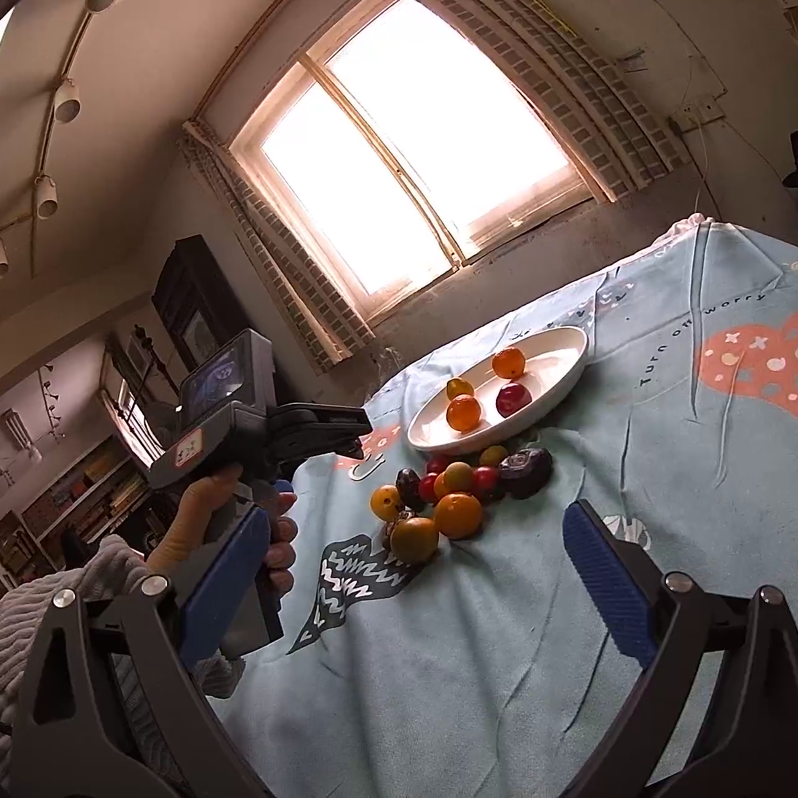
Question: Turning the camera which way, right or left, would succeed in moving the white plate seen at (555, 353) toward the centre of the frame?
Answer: Right

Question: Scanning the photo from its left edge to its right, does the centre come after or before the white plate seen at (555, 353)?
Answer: Before

